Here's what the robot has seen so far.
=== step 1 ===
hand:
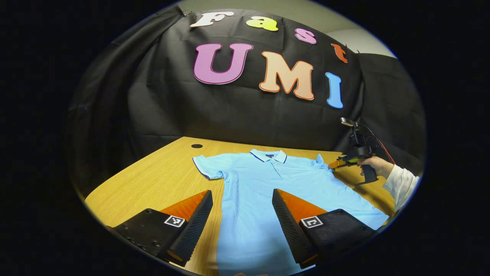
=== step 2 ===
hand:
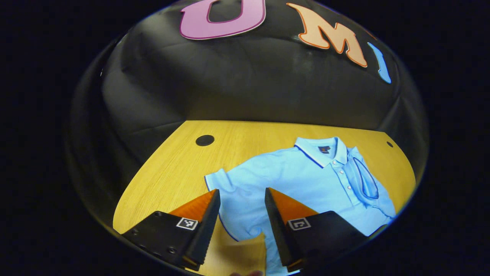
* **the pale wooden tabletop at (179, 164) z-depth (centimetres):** 24.8
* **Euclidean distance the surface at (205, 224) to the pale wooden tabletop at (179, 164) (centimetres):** 21.4
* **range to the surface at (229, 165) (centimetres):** 25.3
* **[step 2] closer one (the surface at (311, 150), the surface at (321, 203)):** surface at (321, 203)
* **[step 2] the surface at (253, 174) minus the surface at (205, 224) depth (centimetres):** 15.9
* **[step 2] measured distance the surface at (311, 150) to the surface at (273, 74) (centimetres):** 26.3
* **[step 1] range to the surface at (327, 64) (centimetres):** 51.7
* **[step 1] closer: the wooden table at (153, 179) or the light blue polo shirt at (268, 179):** wooden table
